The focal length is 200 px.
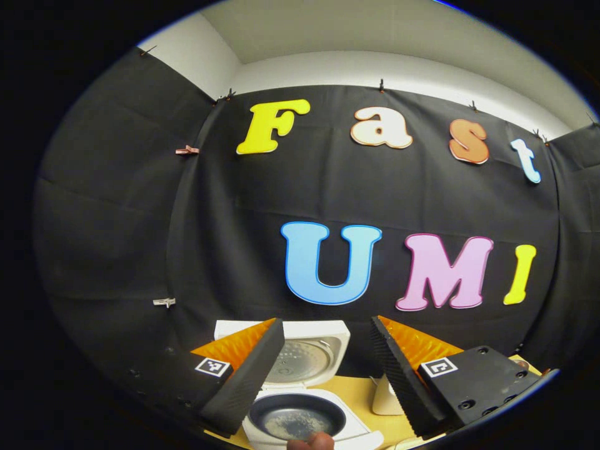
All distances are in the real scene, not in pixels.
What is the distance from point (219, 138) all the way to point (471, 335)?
1395 mm

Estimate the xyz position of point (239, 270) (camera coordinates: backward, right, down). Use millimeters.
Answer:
(-684, -222, 183)

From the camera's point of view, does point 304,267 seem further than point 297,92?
No

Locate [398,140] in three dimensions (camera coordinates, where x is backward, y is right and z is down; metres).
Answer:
(-0.615, 0.354, -0.363)

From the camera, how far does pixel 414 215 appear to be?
0.578m

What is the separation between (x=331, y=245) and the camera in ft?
2.057

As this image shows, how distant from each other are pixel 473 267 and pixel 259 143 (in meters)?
0.961

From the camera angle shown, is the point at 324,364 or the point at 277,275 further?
the point at 277,275

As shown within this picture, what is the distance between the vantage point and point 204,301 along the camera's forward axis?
70.3 centimetres

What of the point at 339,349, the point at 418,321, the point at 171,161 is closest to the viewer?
the point at 339,349

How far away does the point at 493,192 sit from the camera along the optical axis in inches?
18.75

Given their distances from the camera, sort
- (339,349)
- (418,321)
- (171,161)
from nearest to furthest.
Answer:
(339,349), (418,321), (171,161)

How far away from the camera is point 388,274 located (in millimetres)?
576

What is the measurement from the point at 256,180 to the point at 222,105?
1.945ft

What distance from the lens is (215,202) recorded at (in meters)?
0.737

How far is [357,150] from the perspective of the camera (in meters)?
0.644

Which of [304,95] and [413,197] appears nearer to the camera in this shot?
[413,197]

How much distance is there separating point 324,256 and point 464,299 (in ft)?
1.755

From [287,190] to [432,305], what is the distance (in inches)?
26.82

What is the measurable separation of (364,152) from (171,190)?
31.69 inches

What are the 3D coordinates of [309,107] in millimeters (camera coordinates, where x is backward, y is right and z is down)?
(-709, 23, -565)

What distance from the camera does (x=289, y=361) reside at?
30.0 centimetres

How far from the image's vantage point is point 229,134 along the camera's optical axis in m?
0.773
